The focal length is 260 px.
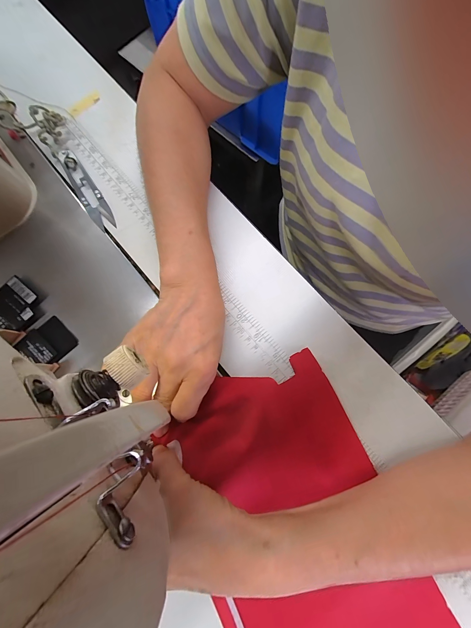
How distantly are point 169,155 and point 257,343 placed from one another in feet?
0.615

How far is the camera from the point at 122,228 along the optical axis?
0.276 metres

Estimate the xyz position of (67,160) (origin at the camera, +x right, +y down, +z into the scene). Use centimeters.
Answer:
(-18.1, -16.6, 28.5)

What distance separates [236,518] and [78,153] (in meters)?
0.372

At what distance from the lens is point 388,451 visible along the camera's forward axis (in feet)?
0.753

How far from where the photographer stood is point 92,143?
300mm

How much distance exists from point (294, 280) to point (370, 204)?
9.0 cm

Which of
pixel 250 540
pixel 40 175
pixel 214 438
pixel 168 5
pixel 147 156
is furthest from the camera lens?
pixel 168 5

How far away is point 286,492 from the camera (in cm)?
22.0

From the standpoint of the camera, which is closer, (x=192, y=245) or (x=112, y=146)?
(x=192, y=245)

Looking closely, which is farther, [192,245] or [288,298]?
[288,298]

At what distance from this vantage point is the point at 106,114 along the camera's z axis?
30.9 centimetres

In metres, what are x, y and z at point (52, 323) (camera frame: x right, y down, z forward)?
(-0.176, 0.009, 0.253)

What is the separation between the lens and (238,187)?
70.7cm

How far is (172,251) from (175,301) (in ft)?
0.147

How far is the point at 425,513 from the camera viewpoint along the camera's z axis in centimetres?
16.1

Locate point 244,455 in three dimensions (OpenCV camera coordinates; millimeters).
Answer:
(7, 116, 215)

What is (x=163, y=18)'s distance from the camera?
485 millimetres

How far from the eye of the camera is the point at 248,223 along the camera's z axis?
0.909ft

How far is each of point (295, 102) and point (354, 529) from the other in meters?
0.308

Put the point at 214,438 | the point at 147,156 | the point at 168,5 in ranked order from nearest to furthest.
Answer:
the point at 214,438 → the point at 147,156 → the point at 168,5

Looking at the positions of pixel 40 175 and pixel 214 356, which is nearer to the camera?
pixel 214 356

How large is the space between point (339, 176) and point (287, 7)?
0.115m
